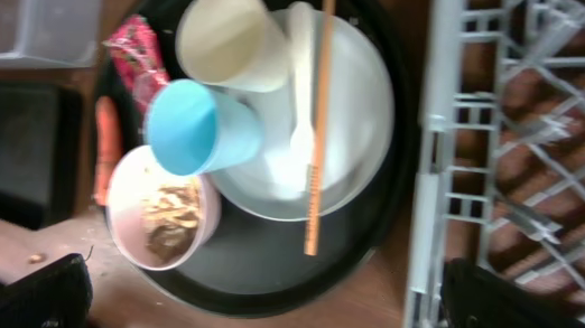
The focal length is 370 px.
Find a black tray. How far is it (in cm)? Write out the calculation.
Position in the image: (11, 122)
Endpoints: (4, 220), (15, 82)
Apparent size = √((15 − 4)² + (220 − 82)²) = 138 px
Actual size ≈ 19.9 cm
Depth = focal length × actual size ÷ apparent size = 370 × 19.9 ÷ 138 = 53.4 cm
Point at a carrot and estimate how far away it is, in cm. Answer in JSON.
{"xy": [105, 111], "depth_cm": 42.6}
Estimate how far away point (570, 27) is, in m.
0.18
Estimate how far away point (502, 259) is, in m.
0.26
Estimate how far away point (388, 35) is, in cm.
29.4
